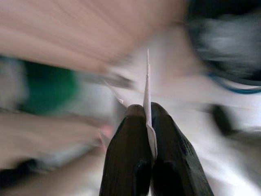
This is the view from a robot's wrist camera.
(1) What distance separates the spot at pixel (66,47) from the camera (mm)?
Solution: It's 442 millimeters away.
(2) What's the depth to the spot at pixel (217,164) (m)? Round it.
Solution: Estimated at 0.57 meters.
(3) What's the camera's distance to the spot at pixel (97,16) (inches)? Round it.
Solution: Maybe 15 inches.
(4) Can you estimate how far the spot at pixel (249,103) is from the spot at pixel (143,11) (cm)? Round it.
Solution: 45 centimeters
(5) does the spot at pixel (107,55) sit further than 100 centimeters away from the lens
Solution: No
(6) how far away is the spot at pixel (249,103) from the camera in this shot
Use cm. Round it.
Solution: It's 55 centimeters away.
